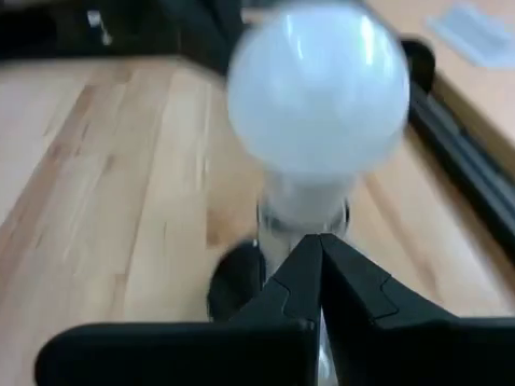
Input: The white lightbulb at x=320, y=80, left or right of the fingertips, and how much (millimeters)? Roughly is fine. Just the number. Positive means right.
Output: -4
